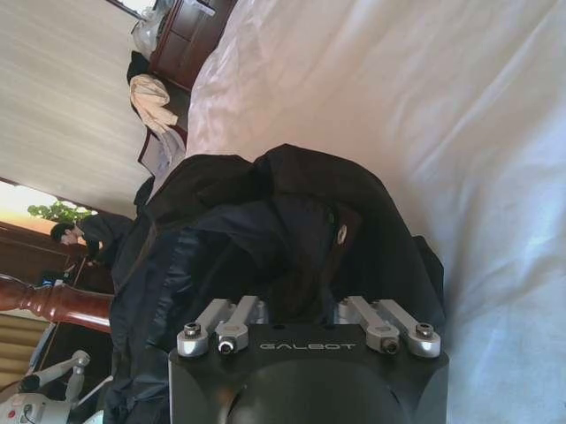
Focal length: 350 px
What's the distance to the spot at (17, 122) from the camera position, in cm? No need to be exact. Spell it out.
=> Three hundred fifty-eight centimetres.
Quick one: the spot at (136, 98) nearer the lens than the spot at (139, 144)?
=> Yes.
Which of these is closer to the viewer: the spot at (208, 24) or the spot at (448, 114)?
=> The spot at (448, 114).
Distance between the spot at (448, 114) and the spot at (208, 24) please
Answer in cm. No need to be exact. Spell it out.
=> Two hundred ninety-six centimetres.
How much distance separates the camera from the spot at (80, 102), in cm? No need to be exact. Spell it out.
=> Three hundred fifty-one centimetres.
